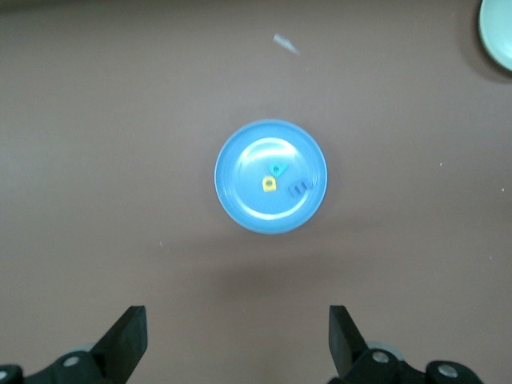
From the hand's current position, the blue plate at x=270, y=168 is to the right.
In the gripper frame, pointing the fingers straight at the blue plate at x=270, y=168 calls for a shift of 3.2cm to the right and 7.6cm up.
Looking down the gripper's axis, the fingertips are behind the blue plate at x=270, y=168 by 40.1cm.
